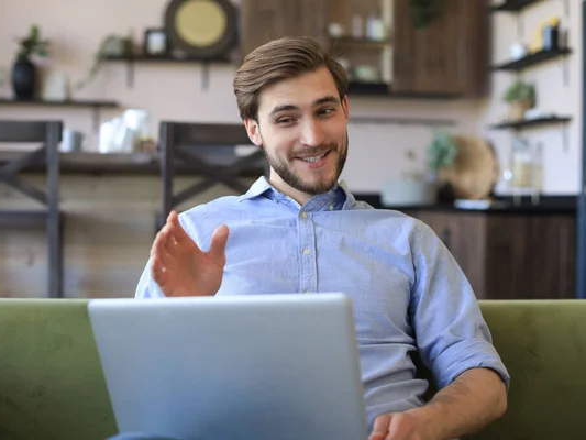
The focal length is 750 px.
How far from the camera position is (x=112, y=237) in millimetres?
3290

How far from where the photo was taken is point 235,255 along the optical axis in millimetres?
1306

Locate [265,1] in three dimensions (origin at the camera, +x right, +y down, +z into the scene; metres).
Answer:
(-0.17, -1.37, 4.72)

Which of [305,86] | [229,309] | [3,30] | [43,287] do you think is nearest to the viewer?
[229,309]

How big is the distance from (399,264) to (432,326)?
0.40 feet

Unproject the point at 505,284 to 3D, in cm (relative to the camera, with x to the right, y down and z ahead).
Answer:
(104, 32, 370)

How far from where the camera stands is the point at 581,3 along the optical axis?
392 centimetres

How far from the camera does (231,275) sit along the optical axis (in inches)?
50.4

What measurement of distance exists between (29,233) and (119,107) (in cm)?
188

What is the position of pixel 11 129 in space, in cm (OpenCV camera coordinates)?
(-111, -36, 295)

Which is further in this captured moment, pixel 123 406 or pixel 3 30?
pixel 3 30

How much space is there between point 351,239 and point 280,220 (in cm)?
13

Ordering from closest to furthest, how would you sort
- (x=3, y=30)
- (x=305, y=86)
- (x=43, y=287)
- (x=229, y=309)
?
(x=229, y=309)
(x=305, y=86)
(x=43, y=287)
(x=3, y=30)

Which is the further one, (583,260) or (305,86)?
(583,260)

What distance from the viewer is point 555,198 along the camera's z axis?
13.6 feet

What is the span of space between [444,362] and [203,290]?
0.39 m

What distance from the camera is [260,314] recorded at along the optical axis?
2.55 feet

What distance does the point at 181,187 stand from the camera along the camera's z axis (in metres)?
3.22

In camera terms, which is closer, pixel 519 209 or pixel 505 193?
pixel 519 209

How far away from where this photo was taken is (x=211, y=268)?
1.13 m

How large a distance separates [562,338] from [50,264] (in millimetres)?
2166

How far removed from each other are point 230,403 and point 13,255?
2.67m

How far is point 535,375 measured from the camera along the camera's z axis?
133 cm
